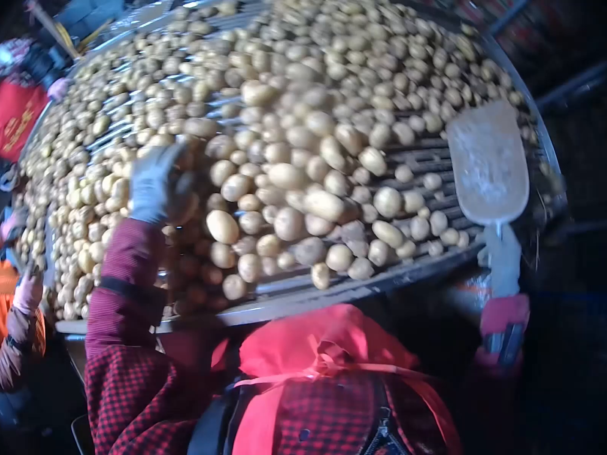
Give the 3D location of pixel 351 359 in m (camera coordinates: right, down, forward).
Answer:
(0.047, 0.129, 0.200)

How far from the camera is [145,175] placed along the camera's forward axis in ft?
1.051

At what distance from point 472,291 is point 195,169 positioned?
1.208 metres

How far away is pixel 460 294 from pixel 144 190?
4.130 ft

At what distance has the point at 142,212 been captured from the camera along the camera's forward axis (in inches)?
12.28

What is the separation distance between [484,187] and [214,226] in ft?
1.776

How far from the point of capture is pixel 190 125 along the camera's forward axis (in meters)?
0.412

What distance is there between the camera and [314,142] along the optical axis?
1.377 ft

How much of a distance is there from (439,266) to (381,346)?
0.279 metres

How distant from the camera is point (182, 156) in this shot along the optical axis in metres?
0.373

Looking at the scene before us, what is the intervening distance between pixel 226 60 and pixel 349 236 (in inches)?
19.02

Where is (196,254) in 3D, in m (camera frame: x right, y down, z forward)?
(-0.201, 0.050, 0.406)

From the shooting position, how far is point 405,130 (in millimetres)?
469

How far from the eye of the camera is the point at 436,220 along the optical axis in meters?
0.452

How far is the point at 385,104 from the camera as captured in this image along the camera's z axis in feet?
1.564

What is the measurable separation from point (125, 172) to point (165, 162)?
0.143 metres

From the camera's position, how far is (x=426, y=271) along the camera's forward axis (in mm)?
415

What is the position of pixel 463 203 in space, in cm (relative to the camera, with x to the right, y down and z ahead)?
(33.9, -5.2, 41.0)
